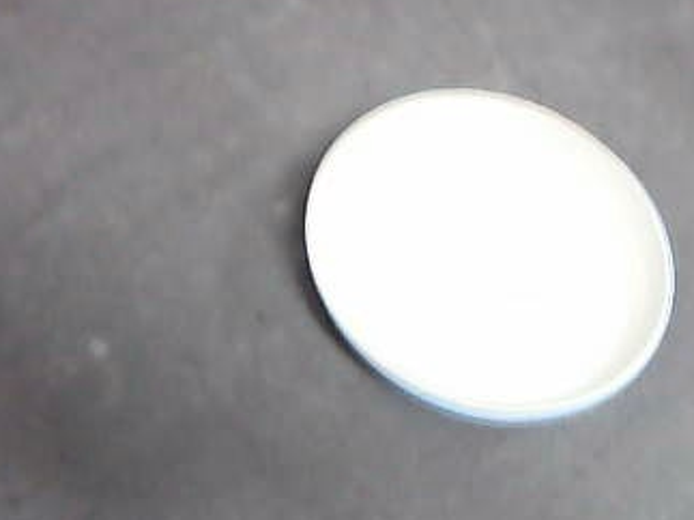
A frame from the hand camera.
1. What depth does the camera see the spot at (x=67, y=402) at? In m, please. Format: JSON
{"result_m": 0.501}
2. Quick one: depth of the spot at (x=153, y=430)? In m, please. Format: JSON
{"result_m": 0.495}
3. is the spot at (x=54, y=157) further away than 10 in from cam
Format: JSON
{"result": true}
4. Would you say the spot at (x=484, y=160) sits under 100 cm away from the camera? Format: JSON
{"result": true}
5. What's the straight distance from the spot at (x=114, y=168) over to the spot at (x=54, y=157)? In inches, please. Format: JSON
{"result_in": 1.2}
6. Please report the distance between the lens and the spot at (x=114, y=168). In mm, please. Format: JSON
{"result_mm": 574}
